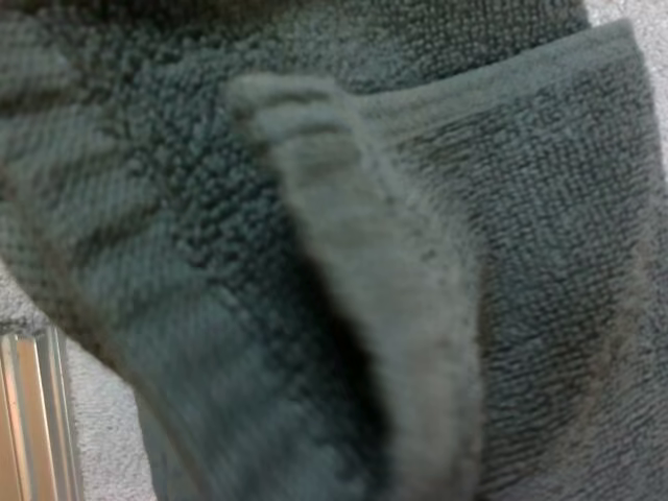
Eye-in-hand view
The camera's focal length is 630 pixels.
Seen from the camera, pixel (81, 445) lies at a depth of 195 millimetres.
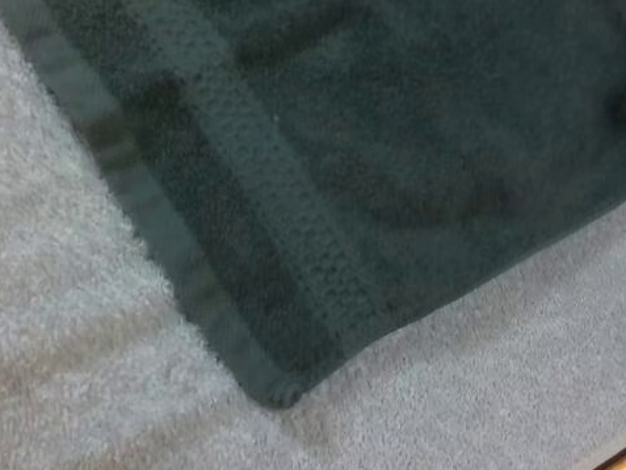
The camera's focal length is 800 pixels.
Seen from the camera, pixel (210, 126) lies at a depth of 322 millimetres.
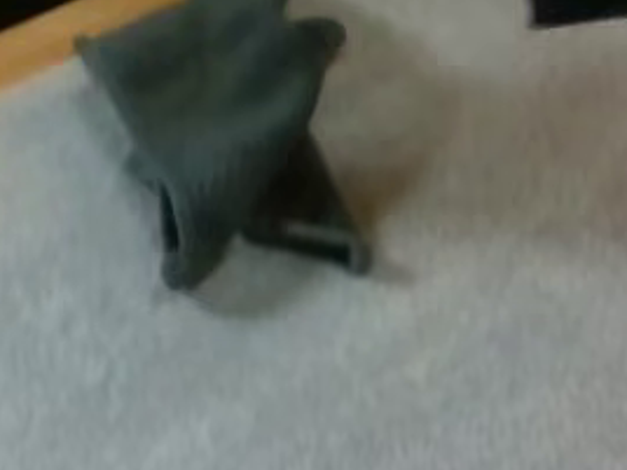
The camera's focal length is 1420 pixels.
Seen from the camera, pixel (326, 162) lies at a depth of 672 millimetres.
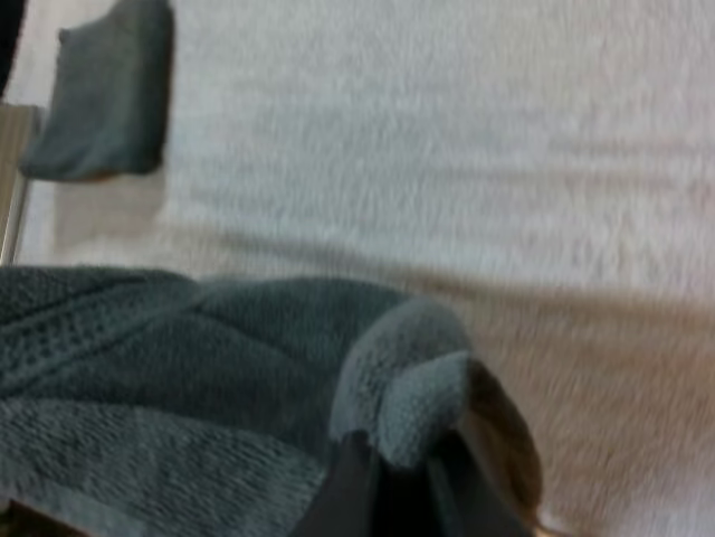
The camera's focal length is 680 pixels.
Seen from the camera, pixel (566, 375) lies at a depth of 394 millimetres.
